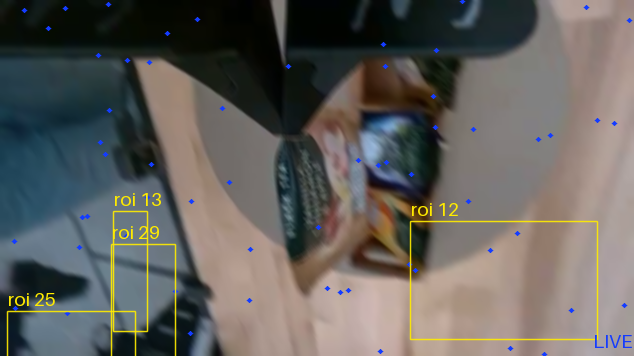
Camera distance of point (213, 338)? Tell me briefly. Close to 575 millimeters.
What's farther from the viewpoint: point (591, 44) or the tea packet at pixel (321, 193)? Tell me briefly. That would be point (591, 44).
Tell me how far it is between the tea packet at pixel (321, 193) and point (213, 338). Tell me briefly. 571 millimeters or so.
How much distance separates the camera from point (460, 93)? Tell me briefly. That's 285 millimeters.
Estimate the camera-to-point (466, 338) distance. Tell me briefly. Roughly 392 millimeters from the viewpoint.
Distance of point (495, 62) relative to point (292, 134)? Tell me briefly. Approximately 242 millimeters.
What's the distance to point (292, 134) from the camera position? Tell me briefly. About 103 millimeters from the camera.
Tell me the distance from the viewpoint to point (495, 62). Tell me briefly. About 266 millimeters.
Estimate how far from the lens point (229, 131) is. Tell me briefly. 385 millimeters.
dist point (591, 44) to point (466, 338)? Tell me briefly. Around 338 millimeters.
